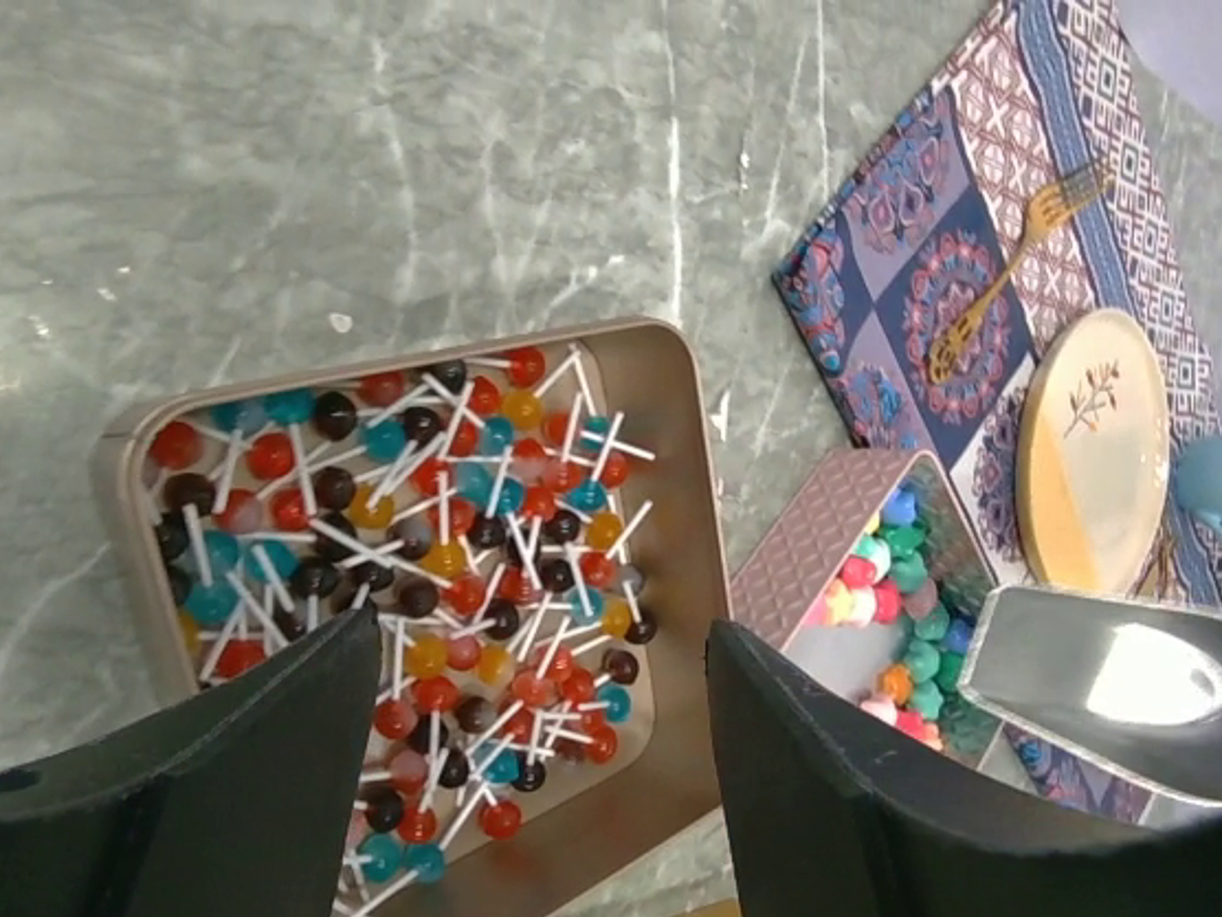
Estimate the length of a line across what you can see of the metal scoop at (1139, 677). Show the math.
Physical span: about 7.6 cm
Endpoints: (1109, 770), (1163, 608)
Span in pixels = sqrt((1163 - 1109)^2 + (770 - 608)^2) = 171 px
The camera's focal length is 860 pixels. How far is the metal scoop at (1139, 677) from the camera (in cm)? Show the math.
Distance = focal length * physical span / span in pixels = 860 * 7.6 / 171 = 38.2 cm
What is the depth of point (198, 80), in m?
0.25
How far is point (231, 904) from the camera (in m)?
0.09
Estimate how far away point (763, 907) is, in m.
0.11
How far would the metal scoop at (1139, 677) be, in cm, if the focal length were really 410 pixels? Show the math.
Distance = focal length * physical span / span in pixels = 410 * 7.6 / 171 = 18.2 cm
